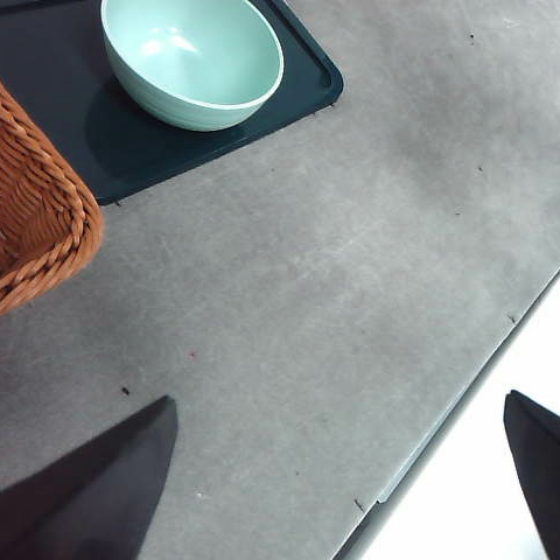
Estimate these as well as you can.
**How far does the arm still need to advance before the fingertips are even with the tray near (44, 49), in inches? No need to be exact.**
11 inches

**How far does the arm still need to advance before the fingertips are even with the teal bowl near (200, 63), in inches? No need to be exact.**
13 inches

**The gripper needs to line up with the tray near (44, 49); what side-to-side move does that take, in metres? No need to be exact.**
Left by 0.20 metres

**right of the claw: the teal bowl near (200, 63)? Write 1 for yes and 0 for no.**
0

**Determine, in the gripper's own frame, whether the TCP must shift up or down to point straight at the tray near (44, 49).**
Up

